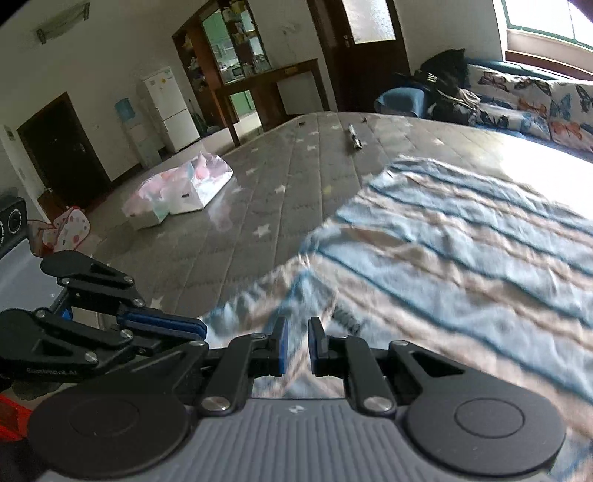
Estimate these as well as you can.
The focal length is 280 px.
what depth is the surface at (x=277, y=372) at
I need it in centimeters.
9.1 centimeters
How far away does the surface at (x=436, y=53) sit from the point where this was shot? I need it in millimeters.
1377 millimeters
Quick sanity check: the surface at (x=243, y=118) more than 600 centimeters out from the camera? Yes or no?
no
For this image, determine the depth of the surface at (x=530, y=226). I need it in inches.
8.4 inches
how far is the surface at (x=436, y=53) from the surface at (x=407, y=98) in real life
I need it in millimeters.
807 millimeters
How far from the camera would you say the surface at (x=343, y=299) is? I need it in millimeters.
222 millimeters
